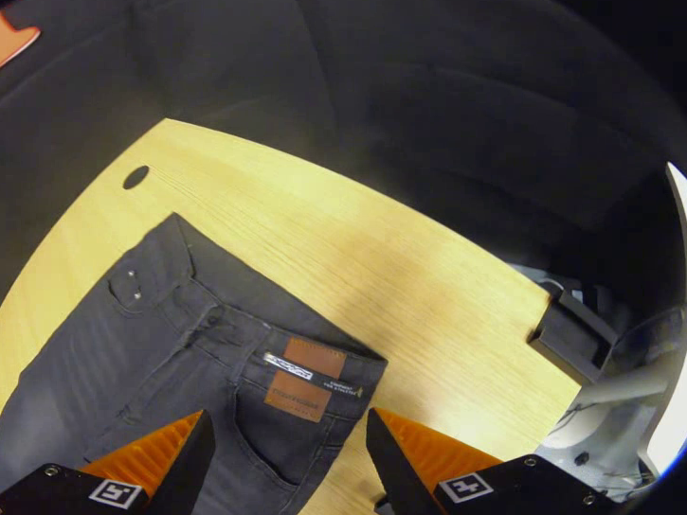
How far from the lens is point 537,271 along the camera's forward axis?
1063mm

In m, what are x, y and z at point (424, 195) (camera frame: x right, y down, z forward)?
(0.267, -0.227, 0.944)

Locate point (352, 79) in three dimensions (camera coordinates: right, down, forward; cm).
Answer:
(4.6, -46.2, 58.8)

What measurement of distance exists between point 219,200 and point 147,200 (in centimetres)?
14.0

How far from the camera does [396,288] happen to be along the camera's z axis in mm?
262

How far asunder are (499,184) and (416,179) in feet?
0.841

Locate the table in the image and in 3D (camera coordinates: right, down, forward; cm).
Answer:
(392,262), at (4.5, 0.5, 27.6)

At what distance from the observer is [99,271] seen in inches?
12.82

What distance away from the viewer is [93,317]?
28.0 cm

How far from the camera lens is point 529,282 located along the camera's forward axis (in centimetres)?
24.7

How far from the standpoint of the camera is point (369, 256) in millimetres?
283

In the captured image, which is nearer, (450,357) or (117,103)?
(450,357)

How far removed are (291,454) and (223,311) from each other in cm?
15.2

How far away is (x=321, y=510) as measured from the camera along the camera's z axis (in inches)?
6.41

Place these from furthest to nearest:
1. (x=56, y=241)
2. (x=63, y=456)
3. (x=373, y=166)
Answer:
(x=373, y=166) → (x=56, y=241) → (x=63, y=456)

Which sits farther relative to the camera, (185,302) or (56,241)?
(56,241)

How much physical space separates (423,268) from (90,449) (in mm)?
420

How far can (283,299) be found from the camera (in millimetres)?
268

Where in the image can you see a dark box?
(572, 333)
